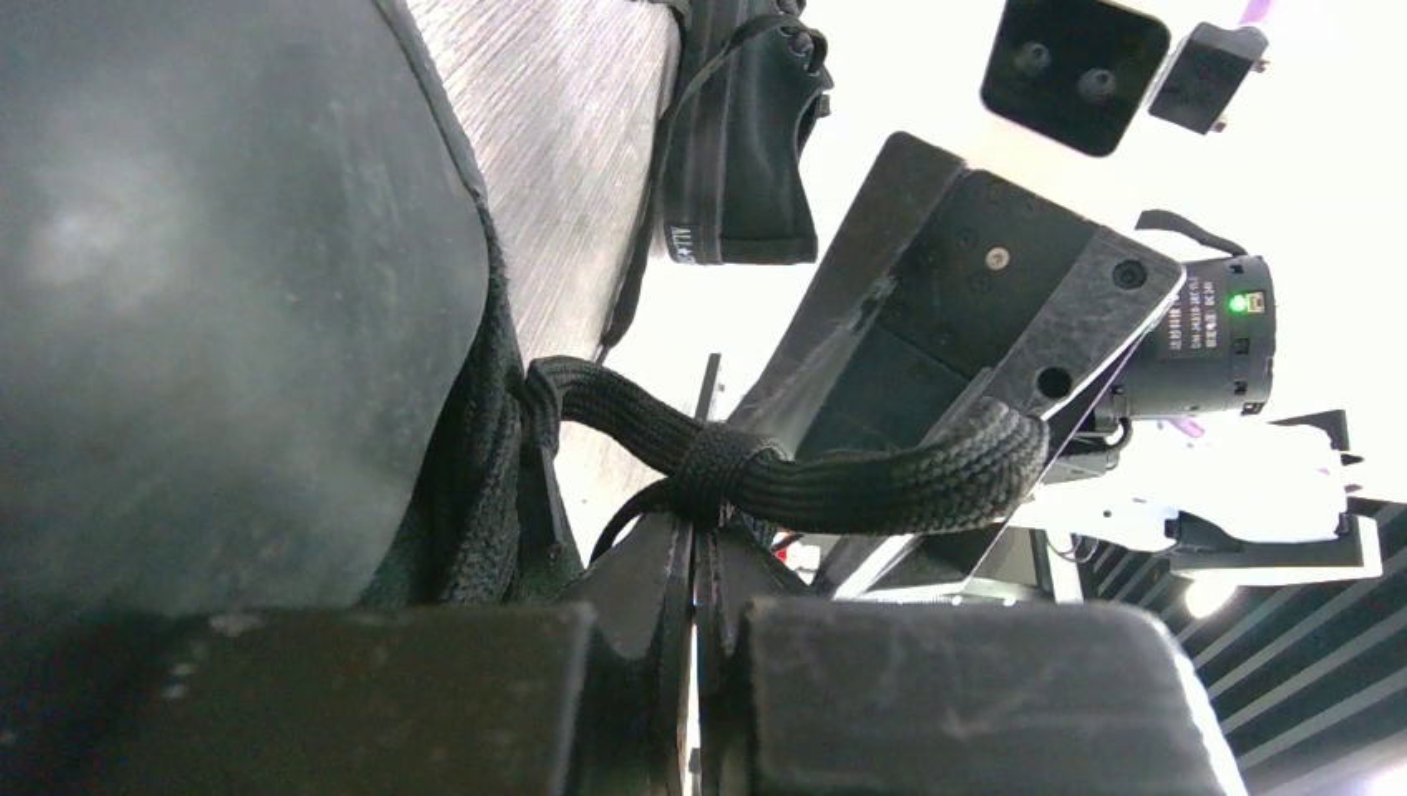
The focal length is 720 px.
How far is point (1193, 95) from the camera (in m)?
0.176
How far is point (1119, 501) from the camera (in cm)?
46.2
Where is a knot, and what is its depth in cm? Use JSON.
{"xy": [725, 446], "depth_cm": 11.6}
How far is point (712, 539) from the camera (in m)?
0.104
